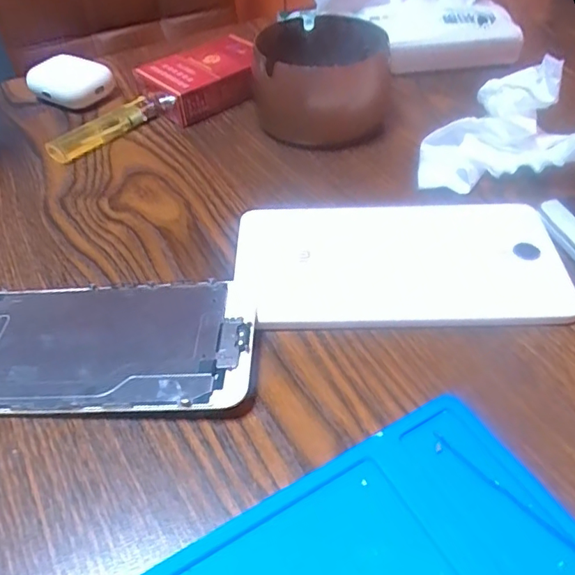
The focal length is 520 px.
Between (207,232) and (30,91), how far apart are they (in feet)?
0.75

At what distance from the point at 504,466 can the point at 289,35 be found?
298mm

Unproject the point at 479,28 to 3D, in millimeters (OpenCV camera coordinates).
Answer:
(140, -189, 381)

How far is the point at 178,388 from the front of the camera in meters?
0.20

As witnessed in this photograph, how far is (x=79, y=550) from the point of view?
16.8 centimetres

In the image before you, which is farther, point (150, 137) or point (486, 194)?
point (150, 137)

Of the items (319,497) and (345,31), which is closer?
(319,497)

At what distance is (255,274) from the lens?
0.26 metres

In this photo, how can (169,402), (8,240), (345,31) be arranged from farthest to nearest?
1. (345,31)
2. (8,240)
3. (169,402)

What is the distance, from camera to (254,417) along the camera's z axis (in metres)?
0.20

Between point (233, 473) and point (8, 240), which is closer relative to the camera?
point (233, 473)

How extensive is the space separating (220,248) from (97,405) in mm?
101

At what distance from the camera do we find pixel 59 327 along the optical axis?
22.9 cm

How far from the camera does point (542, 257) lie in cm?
24.3

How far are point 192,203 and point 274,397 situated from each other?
13.3 centimetres

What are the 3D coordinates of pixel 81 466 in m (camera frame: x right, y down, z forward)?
(-0.075, 0.065, 0.188)

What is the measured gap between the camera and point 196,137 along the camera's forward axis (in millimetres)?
348

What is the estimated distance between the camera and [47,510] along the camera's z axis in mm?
177

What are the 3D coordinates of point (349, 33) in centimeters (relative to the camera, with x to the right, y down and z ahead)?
(4.2, -17.0, 35.0)

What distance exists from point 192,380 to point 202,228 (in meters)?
0.10

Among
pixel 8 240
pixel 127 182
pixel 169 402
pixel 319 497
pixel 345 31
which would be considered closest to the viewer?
pixel 319 497

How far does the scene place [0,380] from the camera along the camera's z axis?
0.21 metres
